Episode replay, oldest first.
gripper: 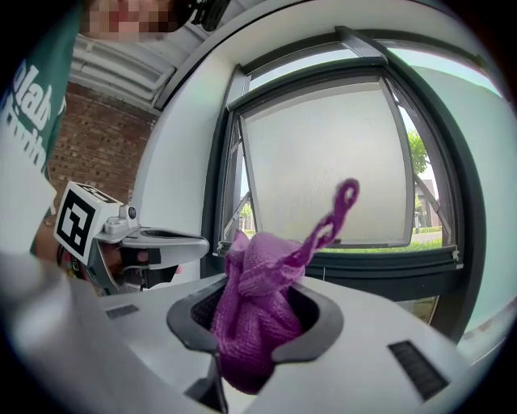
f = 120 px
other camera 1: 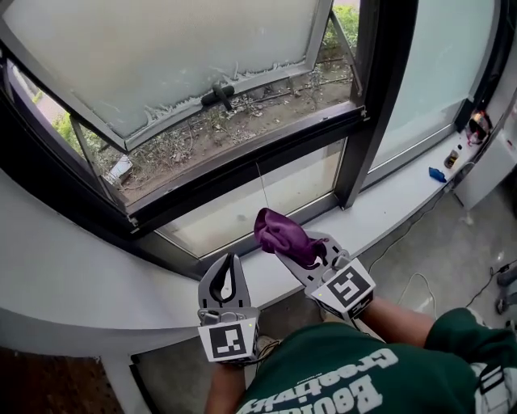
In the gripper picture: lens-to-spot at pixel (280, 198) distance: 0.627 meters
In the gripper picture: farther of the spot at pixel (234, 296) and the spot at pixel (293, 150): The spot at pixel (293, 150)
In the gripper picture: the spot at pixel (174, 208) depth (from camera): 0.398 meters
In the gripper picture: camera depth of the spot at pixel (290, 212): 0.605 meters
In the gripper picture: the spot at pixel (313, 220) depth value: 0.546 meters
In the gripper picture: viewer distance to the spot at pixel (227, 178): 0.535 meters
